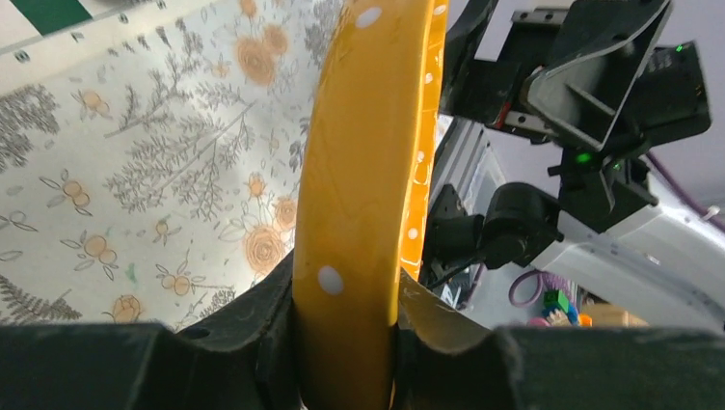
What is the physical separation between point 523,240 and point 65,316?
1.319ft

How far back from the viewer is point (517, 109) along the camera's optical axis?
1.031 ft

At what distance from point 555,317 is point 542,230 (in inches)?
17.18

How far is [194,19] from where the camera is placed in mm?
331

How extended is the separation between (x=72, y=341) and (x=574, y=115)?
27.8cm

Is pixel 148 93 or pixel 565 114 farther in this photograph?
pixel 148 93

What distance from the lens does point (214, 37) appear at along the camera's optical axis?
0.343 metres

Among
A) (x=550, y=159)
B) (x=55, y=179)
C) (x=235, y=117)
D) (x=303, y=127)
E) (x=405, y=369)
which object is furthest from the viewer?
(x=550, y=159)

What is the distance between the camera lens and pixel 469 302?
594 millimetres

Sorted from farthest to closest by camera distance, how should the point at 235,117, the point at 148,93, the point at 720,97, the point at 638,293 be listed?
the point at 720,97
the point at 638,293
the point at 235,117
the point at 148,93

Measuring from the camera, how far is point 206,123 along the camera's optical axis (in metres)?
0.321

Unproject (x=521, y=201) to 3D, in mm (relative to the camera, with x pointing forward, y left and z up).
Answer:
(460, -173, 4)

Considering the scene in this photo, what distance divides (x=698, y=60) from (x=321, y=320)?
0.359m

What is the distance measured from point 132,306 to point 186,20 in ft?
0.731

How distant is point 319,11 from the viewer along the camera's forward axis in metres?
0.464

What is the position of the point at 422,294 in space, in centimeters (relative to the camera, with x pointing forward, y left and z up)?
(9.7, -1.4, -2.1)

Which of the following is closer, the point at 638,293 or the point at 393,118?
the point at 393,118

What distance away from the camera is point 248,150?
34.9 centimetres

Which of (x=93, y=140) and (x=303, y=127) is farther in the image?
(x=303, y=127)

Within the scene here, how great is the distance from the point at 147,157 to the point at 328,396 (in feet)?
0.805

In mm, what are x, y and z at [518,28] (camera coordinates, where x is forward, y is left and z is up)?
(333, -124, 141)

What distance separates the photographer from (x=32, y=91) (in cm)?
23.3

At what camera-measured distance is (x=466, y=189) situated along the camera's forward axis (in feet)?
2.196
